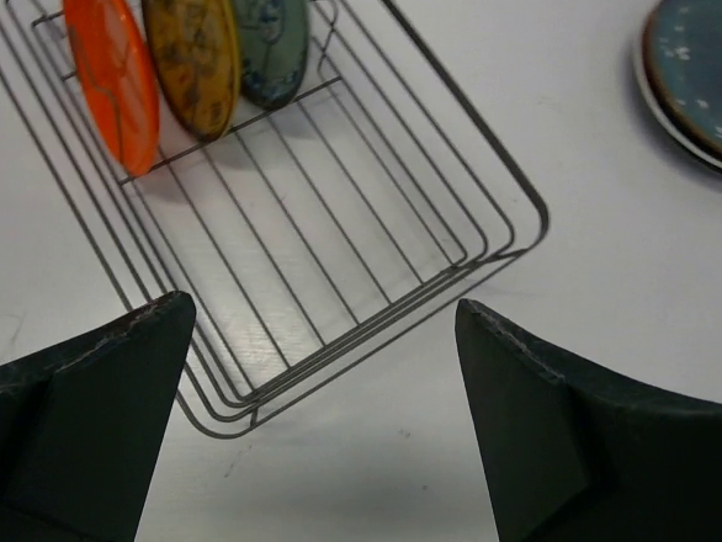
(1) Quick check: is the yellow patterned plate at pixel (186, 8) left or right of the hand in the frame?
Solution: Left
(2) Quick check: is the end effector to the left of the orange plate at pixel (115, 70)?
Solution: No
